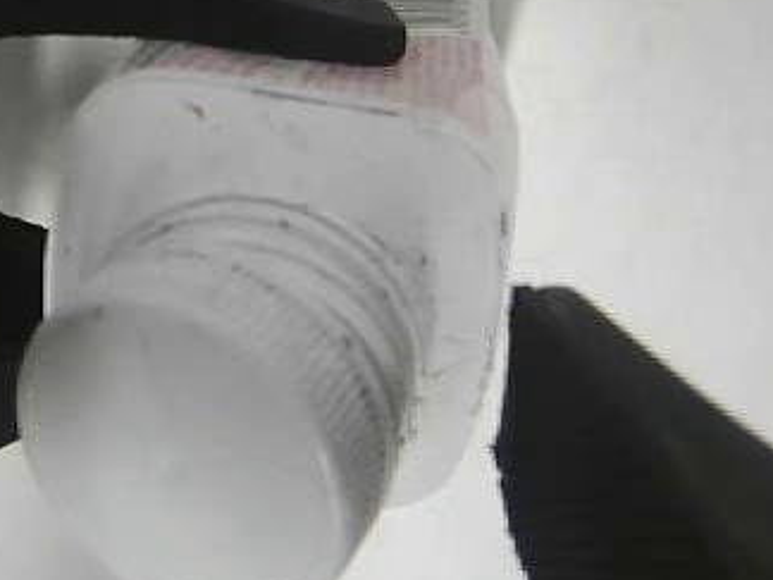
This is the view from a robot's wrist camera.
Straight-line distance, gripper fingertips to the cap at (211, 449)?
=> 0.008 metres
